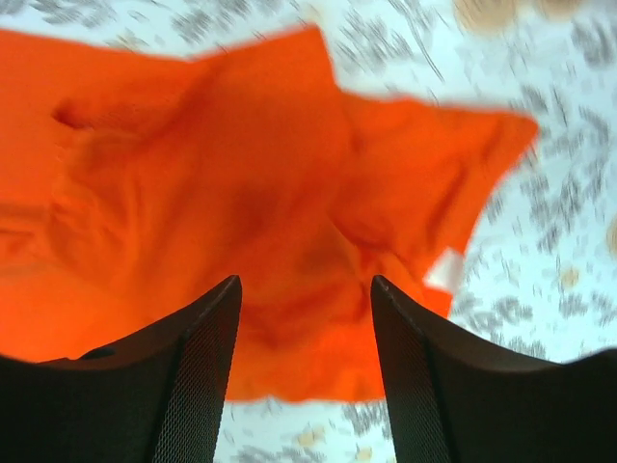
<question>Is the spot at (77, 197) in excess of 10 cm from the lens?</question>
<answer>yes</answer>
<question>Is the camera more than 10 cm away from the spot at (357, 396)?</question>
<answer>yes</answer>
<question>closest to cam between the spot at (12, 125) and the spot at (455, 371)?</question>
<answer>The spot at (455, 371), by the look of it.</answer>
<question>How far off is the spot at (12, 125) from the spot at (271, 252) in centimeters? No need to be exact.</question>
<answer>About 15 cm apart.</answer>
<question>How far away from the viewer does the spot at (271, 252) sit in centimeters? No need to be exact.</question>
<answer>Roughly 22 cm.</answer>
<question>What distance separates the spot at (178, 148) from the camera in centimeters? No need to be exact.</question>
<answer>Close to 20 cm.</answer>
